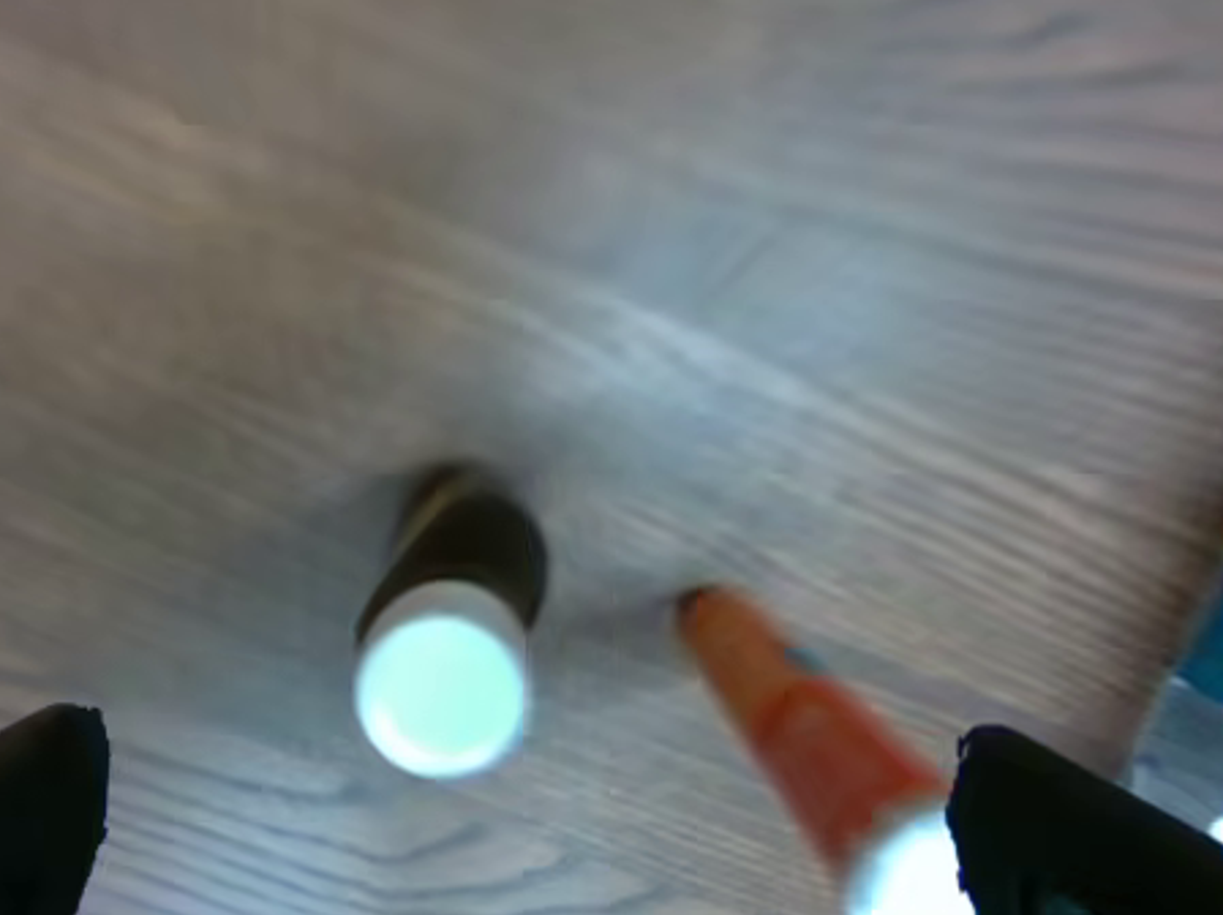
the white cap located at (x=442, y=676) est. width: 1.1 inches
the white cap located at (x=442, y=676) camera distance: 5.7 inches
